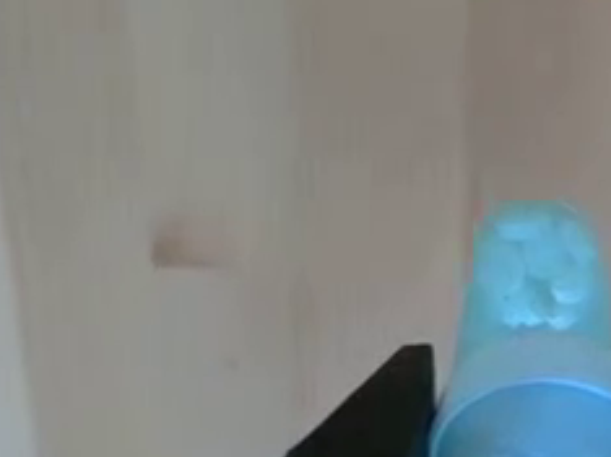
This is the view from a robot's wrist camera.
The point at (419, 123) and the point at (206, 354): which is further from the camera?
=> Probably the point at (206, 354).
At what distance from the camera does the point at (349, 258) appear?
=> Roughly 9.8 inches from the viewpoint.
What's the camera's distance to the point at (492, 16)?
=> About 8.7 inches.
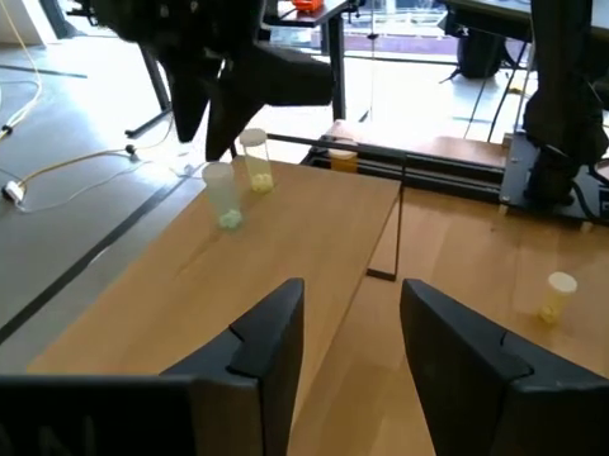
The point at (130, 199) and the point at (193, 24): which is further from the camera?
=> Probably the point at (130, 199).
At what distance from the camera does the point at (546, 323) appear?
=> Roughly 17.5 inches from the viewpoint.
What's the camera's distance to the point at (53, 307)?
=> About 61.0 inches.
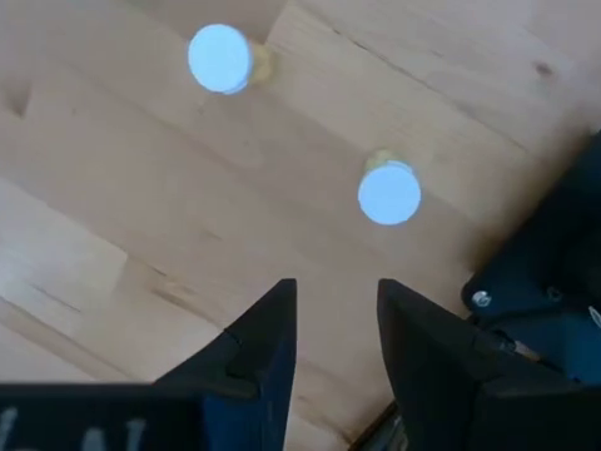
The point at (207, 295) and the point at (351, 46): which is further from the camera?
=> Probably the point at (207, 295).
At what distance from the camera does the point at (20, 353) appear?
=> Roughly 13.1 inches from the viewpoint.
What's the camera's distance to the point at (521, 316)?
=> About 8.4 inches.
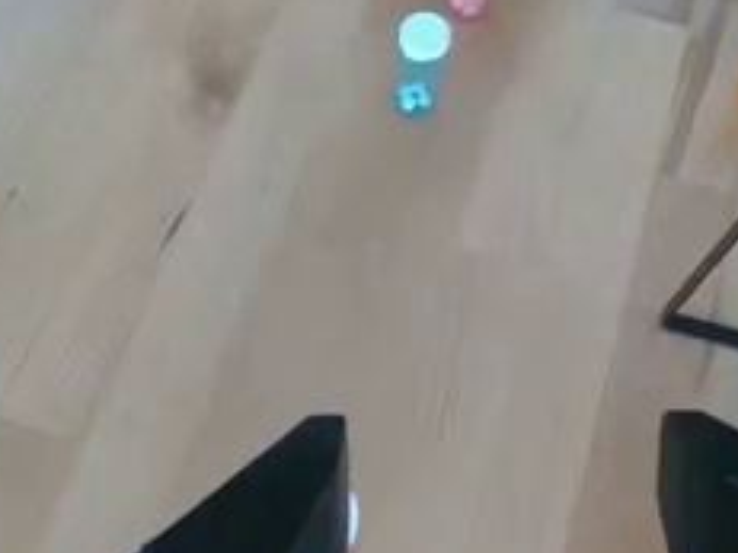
The point at (515, 359) and the point at (653, 23): which is further from the camera?
=> Probably the point at (653, 23).
At what distance from the camera does the point at (356, 506) appear?
=> Roughly 19.5 inches from the viewpoint.
What's the camera's distance to the point at (263, 350)?
=> About 20.8 inches.
